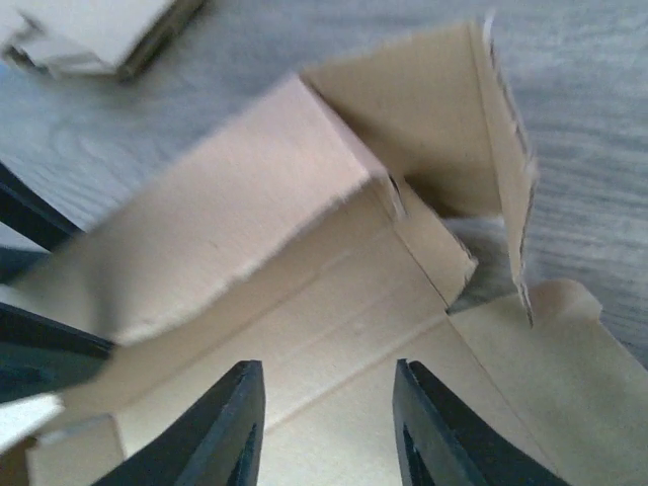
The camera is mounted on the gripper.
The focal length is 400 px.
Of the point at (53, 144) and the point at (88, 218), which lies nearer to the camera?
the point at (88, 218)
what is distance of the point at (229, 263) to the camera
about 10.8 centimeters
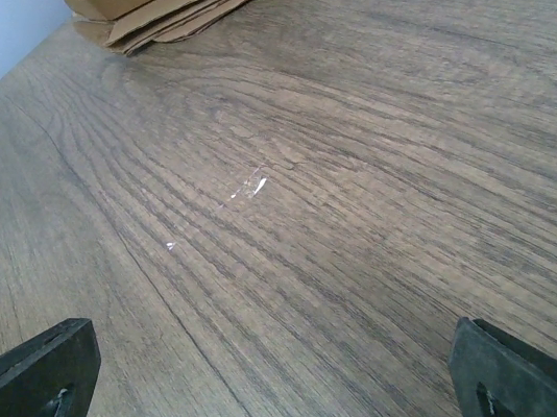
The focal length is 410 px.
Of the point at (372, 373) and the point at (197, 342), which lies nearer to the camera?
the point at (372, 373)
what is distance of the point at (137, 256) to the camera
about 24.7 centimeters
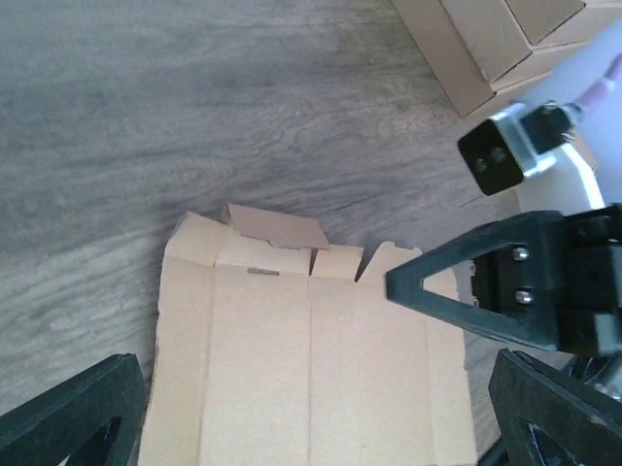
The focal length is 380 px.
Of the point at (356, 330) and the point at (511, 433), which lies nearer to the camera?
the point at (511, 433)
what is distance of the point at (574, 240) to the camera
about 18.4 centimeters
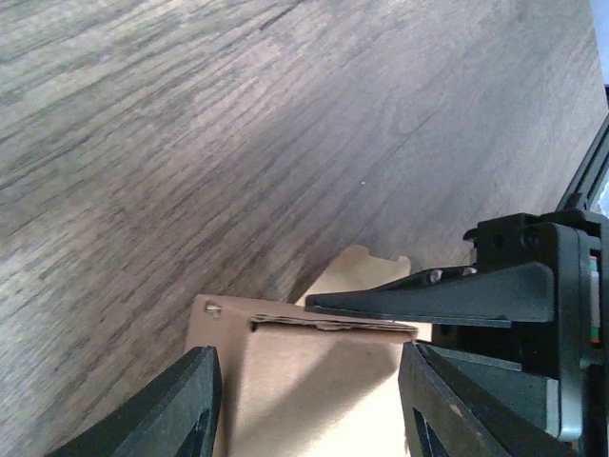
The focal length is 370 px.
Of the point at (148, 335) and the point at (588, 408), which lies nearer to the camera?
the point at (588, 408)
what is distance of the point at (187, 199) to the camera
about 16.6 centimeters
